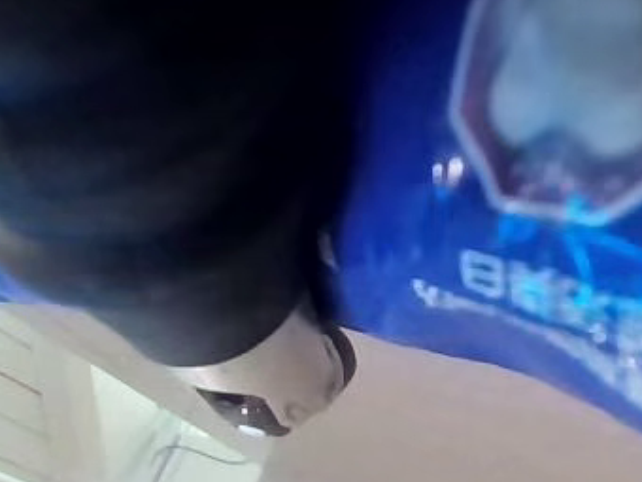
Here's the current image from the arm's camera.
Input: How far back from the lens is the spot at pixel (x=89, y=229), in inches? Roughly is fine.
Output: About 3 inches.
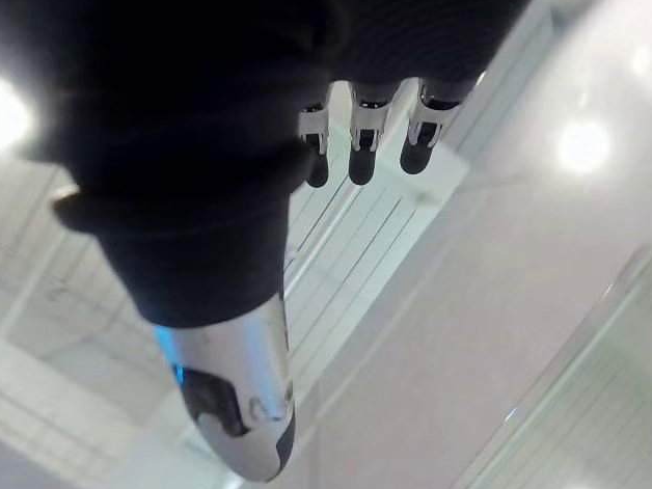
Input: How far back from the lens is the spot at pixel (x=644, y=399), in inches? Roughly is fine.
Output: About 19 inches.
